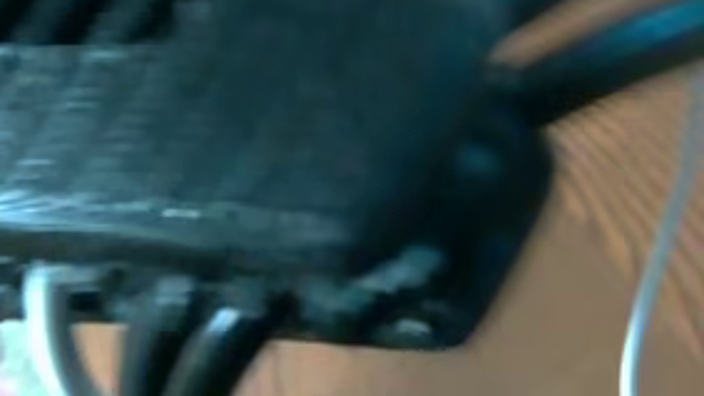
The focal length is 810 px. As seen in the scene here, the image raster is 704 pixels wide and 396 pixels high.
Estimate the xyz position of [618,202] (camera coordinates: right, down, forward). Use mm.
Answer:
(176, 3, 529)

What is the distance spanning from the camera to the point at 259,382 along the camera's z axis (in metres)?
0.612

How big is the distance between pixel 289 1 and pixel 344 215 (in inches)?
0.46

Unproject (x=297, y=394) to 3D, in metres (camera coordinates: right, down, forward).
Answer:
(-0.039, 0.141, 0.579)

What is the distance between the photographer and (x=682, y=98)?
0.559 meters

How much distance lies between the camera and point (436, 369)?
1.714 feet

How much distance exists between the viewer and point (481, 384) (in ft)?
1.629

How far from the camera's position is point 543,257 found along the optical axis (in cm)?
53.4

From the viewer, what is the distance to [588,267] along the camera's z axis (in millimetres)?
508

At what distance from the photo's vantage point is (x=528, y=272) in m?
0.533

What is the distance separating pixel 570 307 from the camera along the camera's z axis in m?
0.497

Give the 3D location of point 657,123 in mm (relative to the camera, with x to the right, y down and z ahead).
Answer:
(213, -52, 556)

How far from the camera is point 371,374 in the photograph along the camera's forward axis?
21.74 inches
